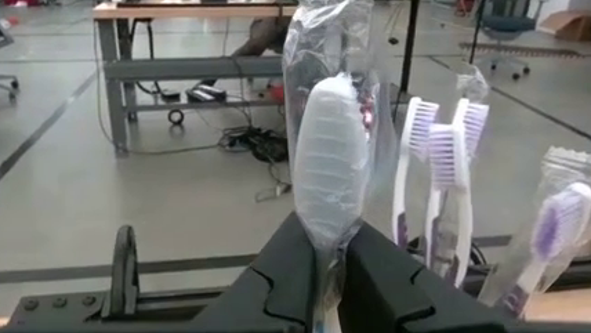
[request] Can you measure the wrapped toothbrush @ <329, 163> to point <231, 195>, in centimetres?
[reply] around 206.2 cm
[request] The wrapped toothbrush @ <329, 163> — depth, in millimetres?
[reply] around 83 mm
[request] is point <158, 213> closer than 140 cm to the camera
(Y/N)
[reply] N
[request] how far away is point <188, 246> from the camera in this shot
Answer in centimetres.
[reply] around 177.5 cm
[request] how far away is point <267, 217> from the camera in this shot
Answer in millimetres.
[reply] around 1953 mm
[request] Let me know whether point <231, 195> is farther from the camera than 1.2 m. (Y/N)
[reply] Y
